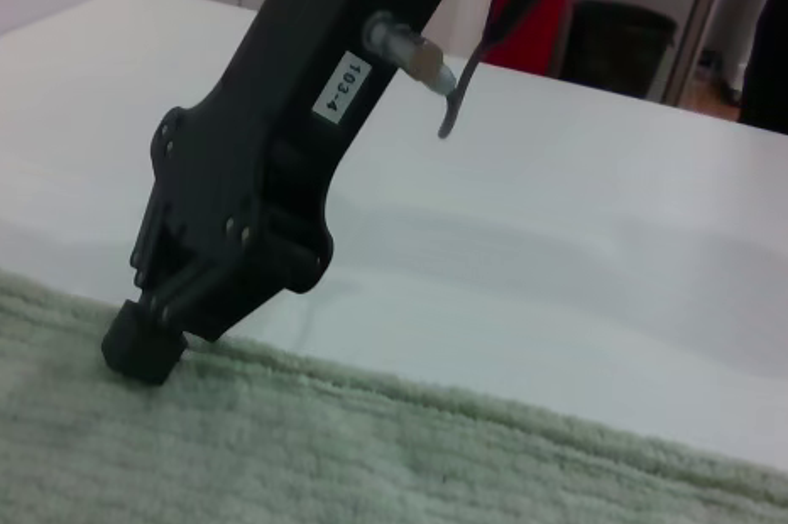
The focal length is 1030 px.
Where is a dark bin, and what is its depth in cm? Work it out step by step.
Position in the image: (619, 43)
Opposite edges: (568, 36), (662, 57)
Size in pixels = √((662 − 568)² + (57 − 36)²) = 96 px
Physical size ≈ 23.0 cm
Distance = focal length × physical size / size in pixels = 1030 × 23.0 / 96 = 246.8 cm
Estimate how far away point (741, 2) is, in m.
2.75
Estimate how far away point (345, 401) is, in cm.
31.7
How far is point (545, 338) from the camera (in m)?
0.38
